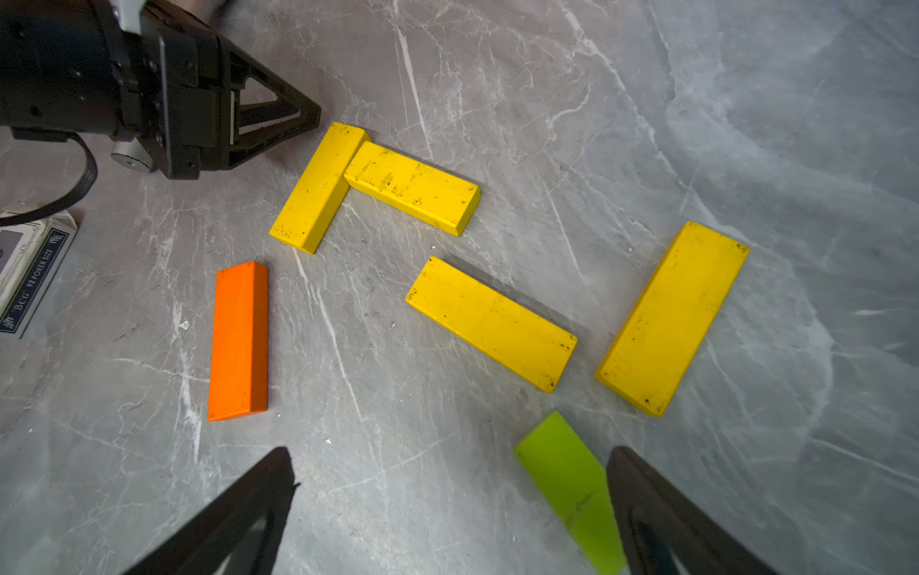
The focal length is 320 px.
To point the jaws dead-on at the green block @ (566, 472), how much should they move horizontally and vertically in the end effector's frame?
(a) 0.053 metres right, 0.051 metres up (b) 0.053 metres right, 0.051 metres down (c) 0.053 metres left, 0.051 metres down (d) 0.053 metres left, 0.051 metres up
(b) 0.053 metres right, 0.051 metres down
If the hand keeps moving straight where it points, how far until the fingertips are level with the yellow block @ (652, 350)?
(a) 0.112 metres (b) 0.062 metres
(b) 0.062 metres
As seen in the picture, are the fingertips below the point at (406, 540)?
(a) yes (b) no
(b) no
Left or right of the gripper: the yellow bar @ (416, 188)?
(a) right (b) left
(b) left
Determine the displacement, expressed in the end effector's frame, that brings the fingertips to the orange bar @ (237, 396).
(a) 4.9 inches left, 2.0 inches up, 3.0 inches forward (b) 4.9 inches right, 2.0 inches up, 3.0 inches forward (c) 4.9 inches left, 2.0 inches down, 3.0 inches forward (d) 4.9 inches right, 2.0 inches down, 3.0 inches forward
(c) 4.9 inches left, 2.0 inches down, 3.0 inches forward
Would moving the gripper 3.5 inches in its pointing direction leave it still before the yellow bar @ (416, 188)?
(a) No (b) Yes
(b) Yes
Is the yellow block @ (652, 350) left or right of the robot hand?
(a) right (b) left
(a) right
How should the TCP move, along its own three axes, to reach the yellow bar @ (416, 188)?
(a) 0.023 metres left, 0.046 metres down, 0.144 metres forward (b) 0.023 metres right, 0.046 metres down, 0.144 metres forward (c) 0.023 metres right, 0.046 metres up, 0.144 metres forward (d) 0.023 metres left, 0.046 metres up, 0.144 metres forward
(d) 0.023 metres left, 0.046 metres up, 0.144 metres forward
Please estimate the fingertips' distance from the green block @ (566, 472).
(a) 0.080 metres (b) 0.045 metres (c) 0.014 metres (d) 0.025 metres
(a) 0.080 metres
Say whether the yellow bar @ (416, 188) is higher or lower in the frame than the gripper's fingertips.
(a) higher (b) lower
(a) higher
